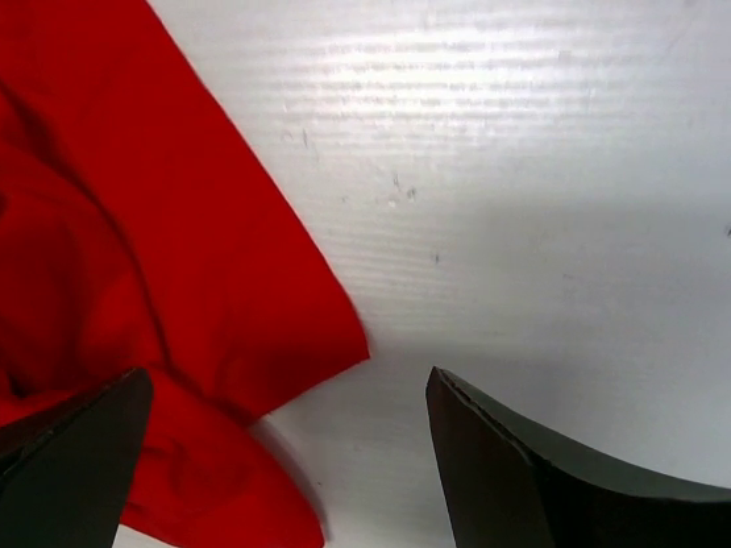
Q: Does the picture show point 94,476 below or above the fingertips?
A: below
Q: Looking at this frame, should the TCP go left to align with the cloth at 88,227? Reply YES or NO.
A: YES
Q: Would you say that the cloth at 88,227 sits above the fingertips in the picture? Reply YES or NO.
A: YES
